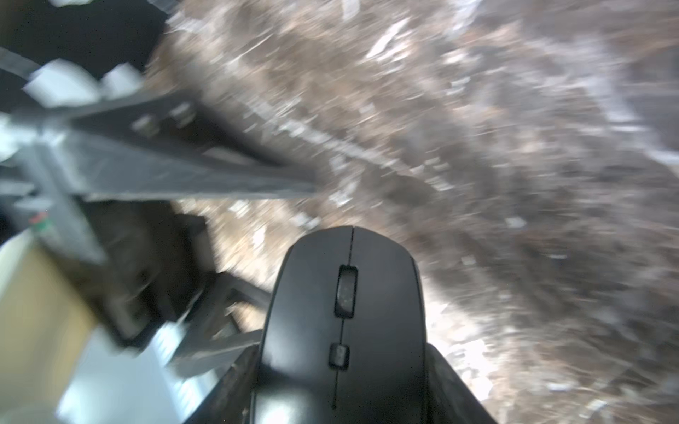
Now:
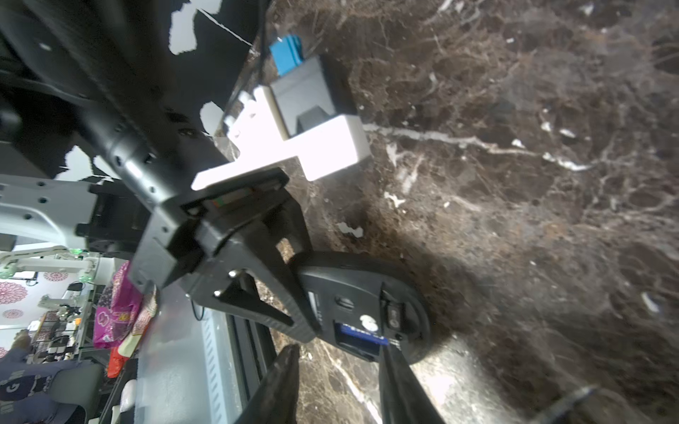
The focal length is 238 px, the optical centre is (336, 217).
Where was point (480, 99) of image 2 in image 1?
[396, 134]
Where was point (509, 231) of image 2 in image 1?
[411, 224]
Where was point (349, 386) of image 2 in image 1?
hidden
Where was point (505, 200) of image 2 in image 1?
[409, 205]
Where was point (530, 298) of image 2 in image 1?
[420, 263]
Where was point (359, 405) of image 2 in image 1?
hidden
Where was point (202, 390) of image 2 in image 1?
[159, 378]
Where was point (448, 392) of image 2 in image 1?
hidden
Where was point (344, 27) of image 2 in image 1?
[288, 36]
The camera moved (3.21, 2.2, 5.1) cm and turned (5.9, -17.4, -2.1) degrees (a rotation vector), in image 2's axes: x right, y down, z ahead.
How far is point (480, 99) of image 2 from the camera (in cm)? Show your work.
Match in image 1: (396, 134)
Lens distortion: small
Corrected for the turn = (396, 134) rotated by (-5.9, 17.4, 2.1) degrees = (482, 155)
Shift in y = 155 - 99 = 56 px
Pixels from centre = 155 - 217 = -62 px
Depth = (focal length * move down - pixels from centre * move ahead) / shift = (238 * 2.2 - (-62) * 5.1) / 56 = (523.6 - (-316.2)) / 56 = 839.8 / 56 = 15.0 cm
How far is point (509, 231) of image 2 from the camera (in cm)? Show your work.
Match in image 1: (411, 224)
Lens distortion: small
Corrected for the turn = (411, 224) rotated by (-5.9, 17.4, 2.1) degrees = (502, 257)
Shift in y = 257 - 231 = 26 px
Pixels from centre = 257 - 217 = 40 px
Depth = (focal length * move down - pixels from centre * move ahead) / shift = (238 * 2.2 - 40 * 5.1) / 26 = (523.6 - 204) / 26 = 319.6 / 26 = 12.3 cm
